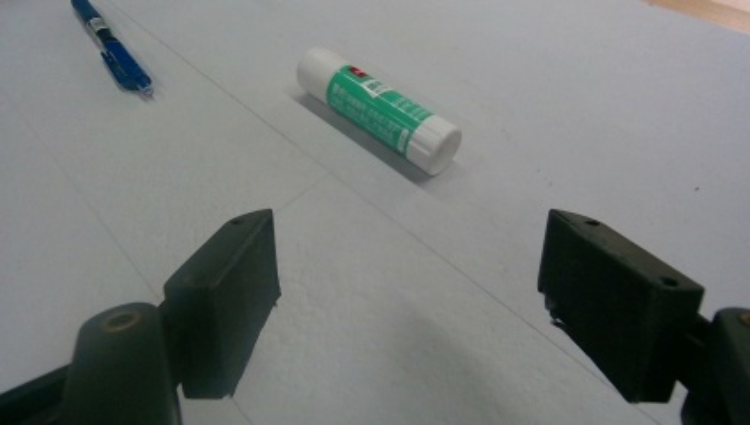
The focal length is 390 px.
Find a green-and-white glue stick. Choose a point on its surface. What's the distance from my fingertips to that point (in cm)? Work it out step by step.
Where the fingertips would meet: at (404, 234), depth ≈ 11.2 cm
Green-and-white glue stick: at (379, 110), depth ≈ 18.6 cm
Ahead = object depth − fingertip depth = 18.6 − 11.2 = 7.4 cm
Right of the fingertips ≈ -0.6 cm
Down from the fingertips ≈ -5.5 cm
Straight-line distance = √(ahead² + right² + down²) = √(7.4² + (-0.6)² + (-5.5)²) = 9.2 cm
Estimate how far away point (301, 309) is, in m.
0.150
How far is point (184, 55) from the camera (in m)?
0.251
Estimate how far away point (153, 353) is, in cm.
5.5
